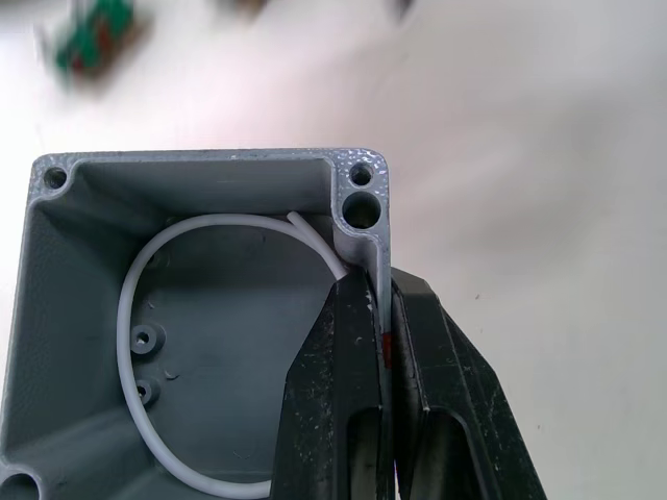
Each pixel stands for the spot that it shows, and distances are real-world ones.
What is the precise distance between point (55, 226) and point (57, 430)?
44 mm

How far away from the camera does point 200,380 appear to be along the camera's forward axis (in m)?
0.107

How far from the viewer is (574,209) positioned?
14.9 centimetres

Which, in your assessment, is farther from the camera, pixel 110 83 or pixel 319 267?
pixel 110 83

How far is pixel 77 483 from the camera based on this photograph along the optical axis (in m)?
0.082

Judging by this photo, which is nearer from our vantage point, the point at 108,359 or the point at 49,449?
the point at 49,449

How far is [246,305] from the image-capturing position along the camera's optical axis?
0.109 m

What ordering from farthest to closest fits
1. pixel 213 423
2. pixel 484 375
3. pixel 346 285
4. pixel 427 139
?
pixel 427 139, pixel 213 423, pixel 346 285, pixel 484 375

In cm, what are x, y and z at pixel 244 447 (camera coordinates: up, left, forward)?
(-5.1, 2.3, 10.4)

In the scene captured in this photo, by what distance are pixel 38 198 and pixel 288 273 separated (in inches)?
2.27

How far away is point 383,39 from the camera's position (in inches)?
6.99

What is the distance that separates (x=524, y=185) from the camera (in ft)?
0.504

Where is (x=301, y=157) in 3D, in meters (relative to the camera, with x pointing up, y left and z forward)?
(0.018, 0.007, 0.082)

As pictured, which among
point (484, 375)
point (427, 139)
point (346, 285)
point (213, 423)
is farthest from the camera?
point (427, 139)

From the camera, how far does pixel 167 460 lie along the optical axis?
9.7cm

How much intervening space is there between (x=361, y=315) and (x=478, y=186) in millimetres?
101

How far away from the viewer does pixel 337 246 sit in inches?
3.65

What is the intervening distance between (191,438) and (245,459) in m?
0.015

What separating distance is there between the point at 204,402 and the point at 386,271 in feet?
0.206

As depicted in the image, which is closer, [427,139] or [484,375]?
[484,375]

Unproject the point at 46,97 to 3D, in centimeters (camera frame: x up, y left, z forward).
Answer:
(7.1, 13.5, 18.9)

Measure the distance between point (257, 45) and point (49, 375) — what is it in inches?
6.22

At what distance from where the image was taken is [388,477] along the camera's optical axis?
65 mm
